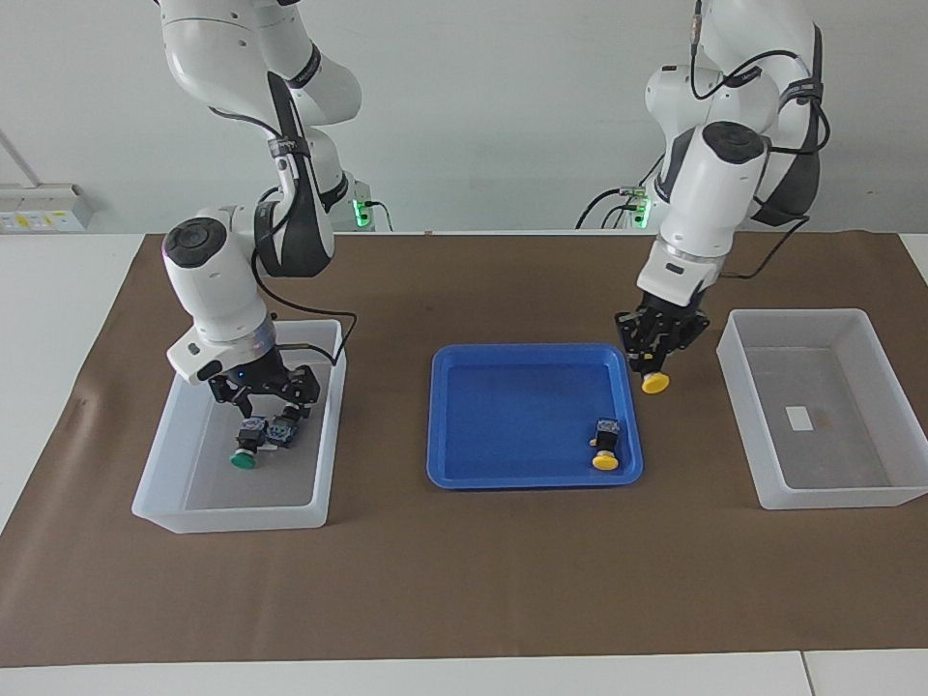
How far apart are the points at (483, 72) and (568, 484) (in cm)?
120.3
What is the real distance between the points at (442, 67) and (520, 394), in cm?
104.2
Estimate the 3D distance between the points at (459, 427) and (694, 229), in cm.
49.5
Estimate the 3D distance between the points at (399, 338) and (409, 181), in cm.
98.2
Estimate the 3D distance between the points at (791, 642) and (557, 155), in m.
1.473
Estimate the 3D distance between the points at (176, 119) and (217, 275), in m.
1.321
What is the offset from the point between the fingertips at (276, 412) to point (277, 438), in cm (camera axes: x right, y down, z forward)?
-0.4, 4.3, 1.4
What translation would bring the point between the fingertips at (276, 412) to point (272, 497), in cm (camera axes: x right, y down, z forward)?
0.3, 12.6, -2.6
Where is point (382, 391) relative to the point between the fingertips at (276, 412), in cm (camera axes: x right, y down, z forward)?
14.4, -2.6, 9.3
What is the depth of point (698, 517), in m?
0.898
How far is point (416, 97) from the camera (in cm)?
166.8
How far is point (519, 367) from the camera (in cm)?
104.7
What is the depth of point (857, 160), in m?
1.923
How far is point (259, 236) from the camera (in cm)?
73.7
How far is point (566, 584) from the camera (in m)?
0.837
